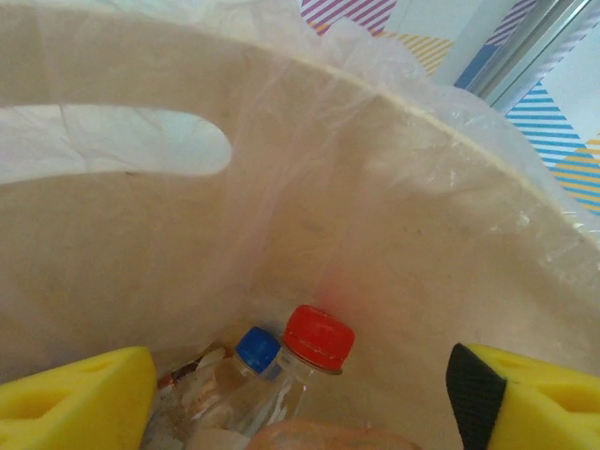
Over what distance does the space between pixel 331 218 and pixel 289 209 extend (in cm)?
1.5

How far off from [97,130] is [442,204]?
10.0 cm

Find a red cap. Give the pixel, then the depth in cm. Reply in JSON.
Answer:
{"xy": [318, 337], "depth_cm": 15.7}

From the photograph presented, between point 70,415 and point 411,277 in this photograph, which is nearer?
point 70,415

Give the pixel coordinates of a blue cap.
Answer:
(257,349)

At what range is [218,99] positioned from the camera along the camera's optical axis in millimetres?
98

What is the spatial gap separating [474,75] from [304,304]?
15.73 inches

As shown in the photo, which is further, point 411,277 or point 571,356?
point 411,277

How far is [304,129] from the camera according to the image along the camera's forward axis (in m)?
0.103

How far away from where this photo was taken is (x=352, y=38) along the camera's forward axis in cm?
9.2

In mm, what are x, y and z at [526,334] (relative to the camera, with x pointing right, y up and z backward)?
(66, -31, -104)

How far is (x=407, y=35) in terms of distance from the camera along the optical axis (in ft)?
1.203

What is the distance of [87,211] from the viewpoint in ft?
0.433

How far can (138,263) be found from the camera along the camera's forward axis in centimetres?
16.4

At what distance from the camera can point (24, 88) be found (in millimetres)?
87

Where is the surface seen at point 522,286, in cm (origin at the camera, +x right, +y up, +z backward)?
(6.2, -1.6, -9.9)

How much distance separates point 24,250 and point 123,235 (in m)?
0.033

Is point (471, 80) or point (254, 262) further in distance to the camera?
point (471, 80)

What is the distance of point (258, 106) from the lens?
0.099 meters
